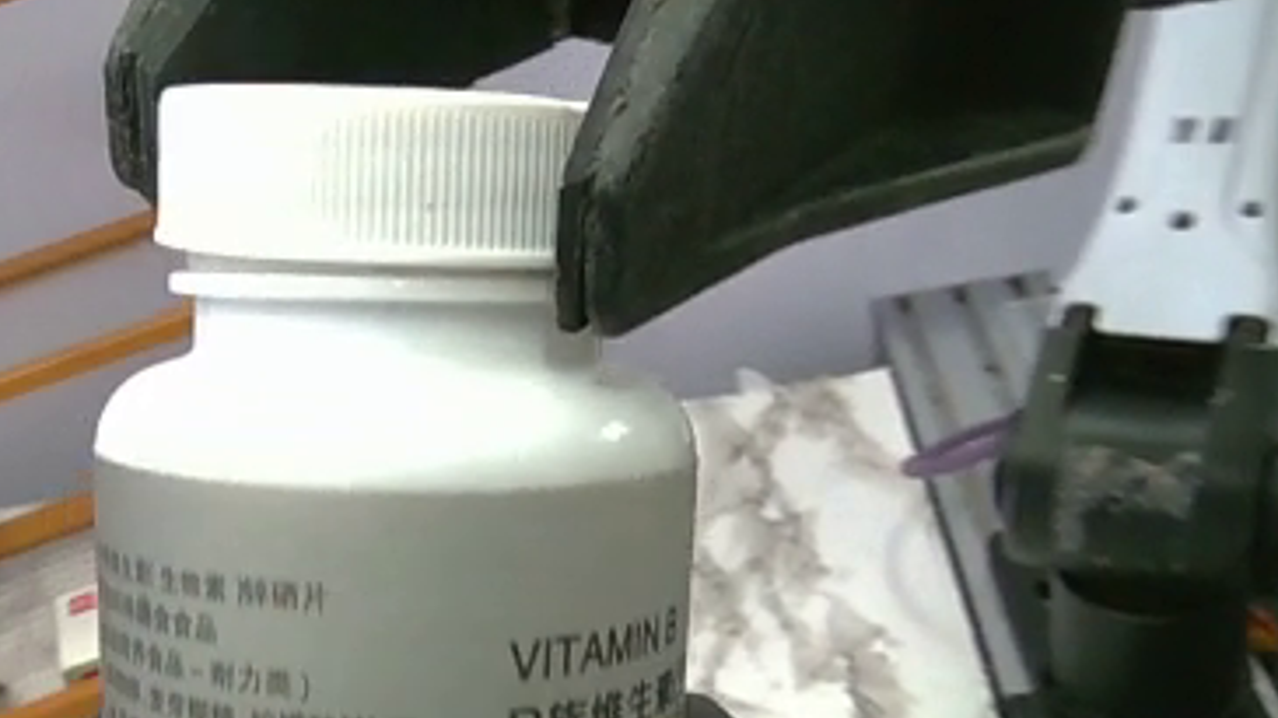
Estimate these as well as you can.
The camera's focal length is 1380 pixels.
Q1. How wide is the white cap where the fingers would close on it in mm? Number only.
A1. 11

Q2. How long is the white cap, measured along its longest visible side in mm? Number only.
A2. 29

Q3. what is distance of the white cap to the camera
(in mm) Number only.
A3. 93

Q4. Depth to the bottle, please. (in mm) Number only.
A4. 94

